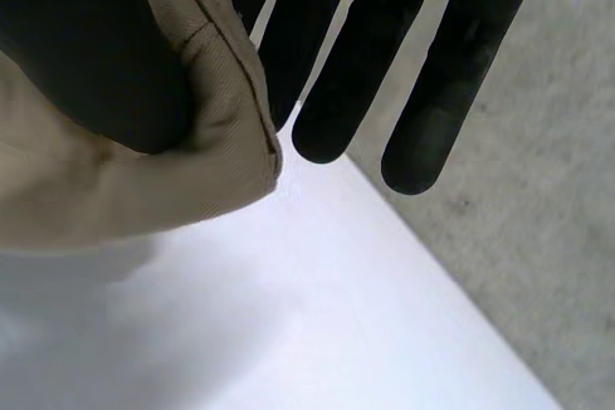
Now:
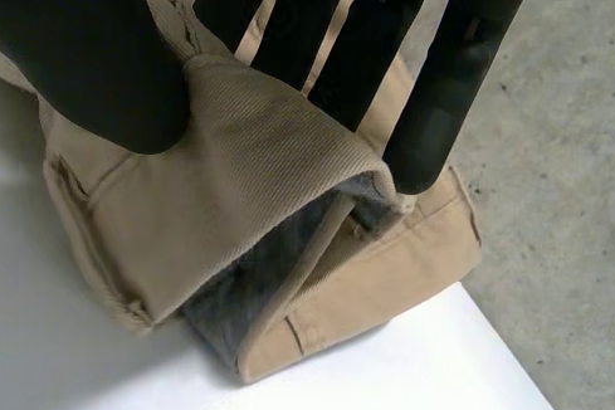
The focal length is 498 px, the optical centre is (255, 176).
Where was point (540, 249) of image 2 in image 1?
[526, 251]
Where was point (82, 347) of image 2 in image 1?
[127, 379]
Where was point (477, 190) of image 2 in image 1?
[466, 202]
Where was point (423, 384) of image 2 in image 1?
[402, 383]
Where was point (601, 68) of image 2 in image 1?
[567, 84]
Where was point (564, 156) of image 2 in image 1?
[540, 166]
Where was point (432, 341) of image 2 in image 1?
[417, 345]
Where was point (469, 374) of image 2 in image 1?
[454, 371]
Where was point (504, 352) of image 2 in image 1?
[500, 347]
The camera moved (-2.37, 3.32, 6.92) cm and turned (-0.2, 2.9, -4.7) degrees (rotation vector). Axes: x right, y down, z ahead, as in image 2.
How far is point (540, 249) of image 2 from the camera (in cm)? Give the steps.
Match in image 1: (526, 251)
Lens distortion: small
Corrected for the turn = (526, 251) rotated by (0.2, -2.9, 4.7) degrees = (487, 268)
Shift in x = 487 - 540 = -53 px
Pixels from centre = 487 - 255 = 232 px
Depth = (focal length * move right - pixels from centre * move ahead) / shift = (498 * (-2.37) - 232 * 6.92) / (-53) = (-1180.26 - 1605.44) / (-53) = -2785.7 / (-53) = 52.6 cm
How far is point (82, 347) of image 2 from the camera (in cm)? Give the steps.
Match in image 1: (127, 379)
Lens distortion: small
Corrected for the turn = (127, 379) rotated by (0.2, -2.9, 4.7) degrees = (83, 368)
Shift in y = 368 - 347 = 21 px
Pixels from centre = 368 - 176 = 192 px
Depth = (focal length * move down - pixels from centre * move ahead) / shift = (498 * 3.32 - 192 * 6.92) / 21 = (1653.36 - 1328.64) / 21 = 324.72 / 21 = 15.5 cm
